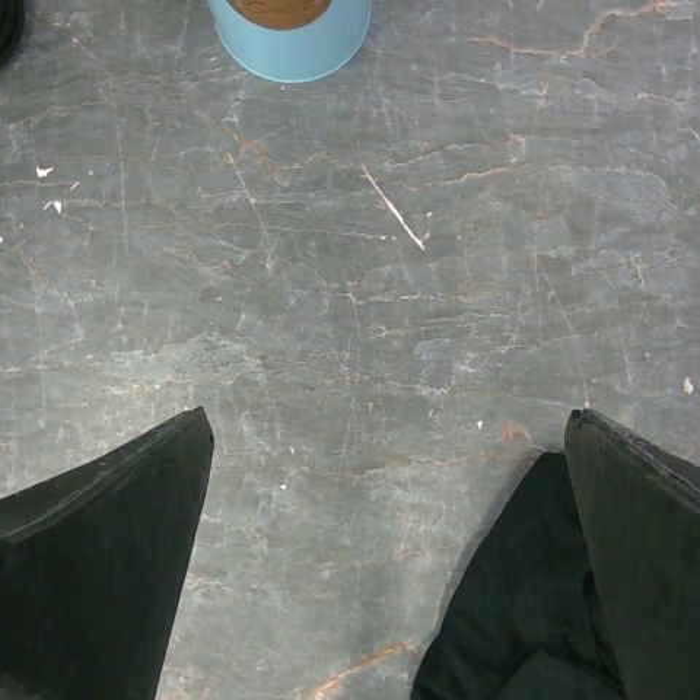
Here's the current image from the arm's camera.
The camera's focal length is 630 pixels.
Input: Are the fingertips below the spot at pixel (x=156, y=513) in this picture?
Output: No.
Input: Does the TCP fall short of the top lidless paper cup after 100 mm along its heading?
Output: Yes.
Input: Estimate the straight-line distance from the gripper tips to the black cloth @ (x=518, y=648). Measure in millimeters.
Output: Around 271 mm.
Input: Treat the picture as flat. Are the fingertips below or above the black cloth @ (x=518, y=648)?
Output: Above.
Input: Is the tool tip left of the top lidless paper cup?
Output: No.
